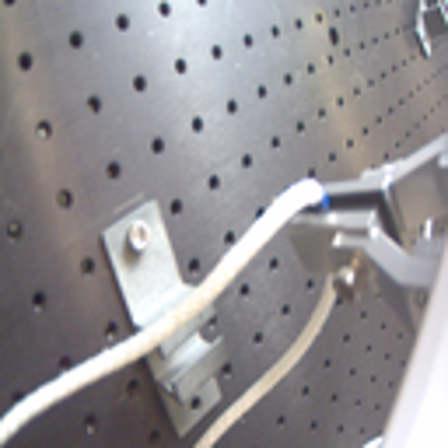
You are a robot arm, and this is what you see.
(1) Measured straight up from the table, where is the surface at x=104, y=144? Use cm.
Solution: 0.0cm.
